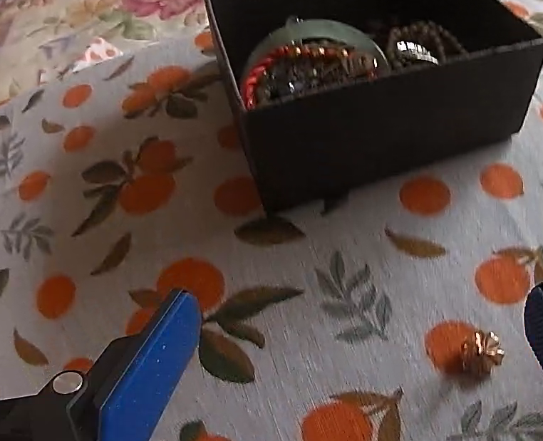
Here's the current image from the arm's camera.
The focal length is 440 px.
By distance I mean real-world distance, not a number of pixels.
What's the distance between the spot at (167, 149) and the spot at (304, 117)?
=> About 9.3 cm apart.
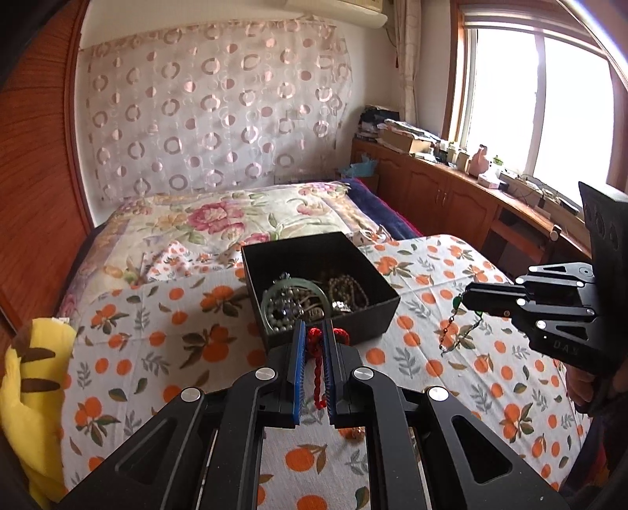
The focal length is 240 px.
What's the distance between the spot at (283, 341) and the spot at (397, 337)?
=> About 13.1 cm apart.
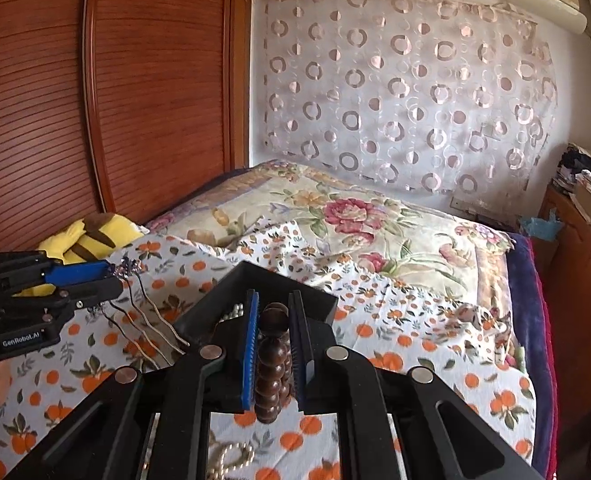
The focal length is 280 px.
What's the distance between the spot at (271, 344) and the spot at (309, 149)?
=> About 218.1 cm apart.
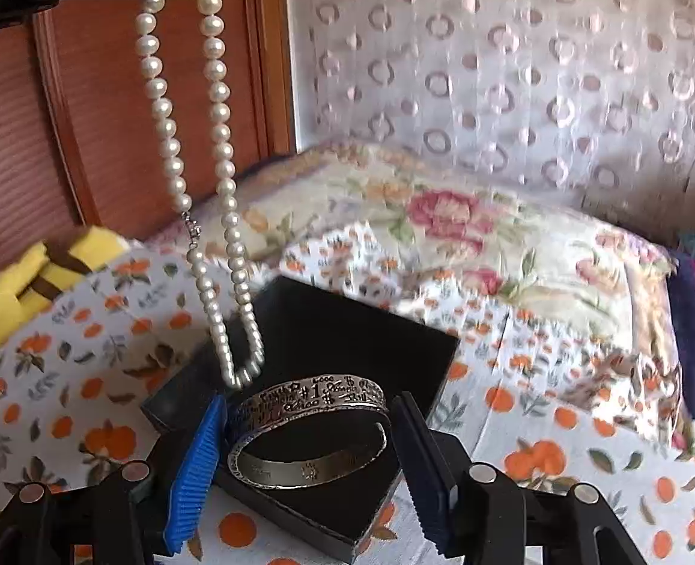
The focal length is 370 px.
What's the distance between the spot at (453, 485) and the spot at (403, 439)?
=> About 2.9 cm apart.
